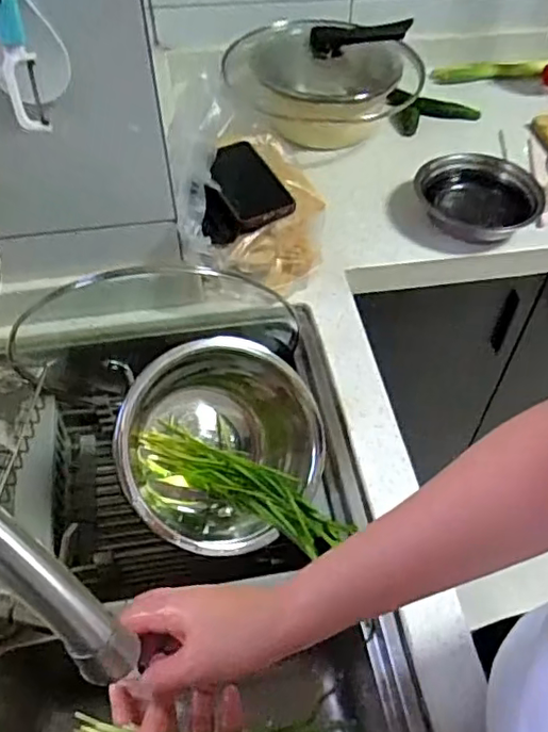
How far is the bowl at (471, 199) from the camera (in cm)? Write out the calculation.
Edges: (417, 198), (545, 198)
Physical span ~ 18.4 cm
Span in pixels = 545 - 417 = 128 px
Focal length ~ 630 px
Depth = focal length * physical span / span in pixels = 630 * 18.4 / 128 = 90.6 cm
